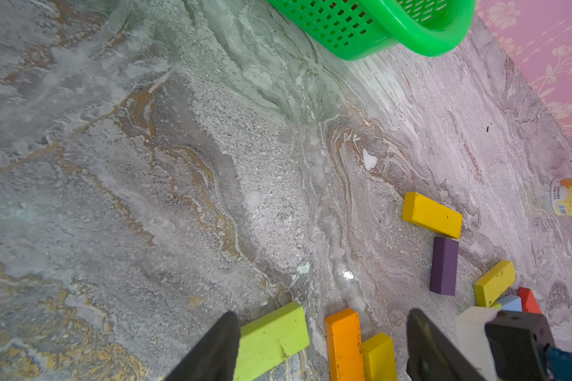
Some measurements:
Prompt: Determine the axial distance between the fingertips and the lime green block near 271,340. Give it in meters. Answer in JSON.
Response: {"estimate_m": 0.05}

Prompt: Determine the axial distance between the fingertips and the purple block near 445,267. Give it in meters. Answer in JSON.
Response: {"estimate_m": 0.15}

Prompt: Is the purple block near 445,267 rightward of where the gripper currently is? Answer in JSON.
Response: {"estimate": true}

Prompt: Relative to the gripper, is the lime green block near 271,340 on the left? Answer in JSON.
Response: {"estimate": true}

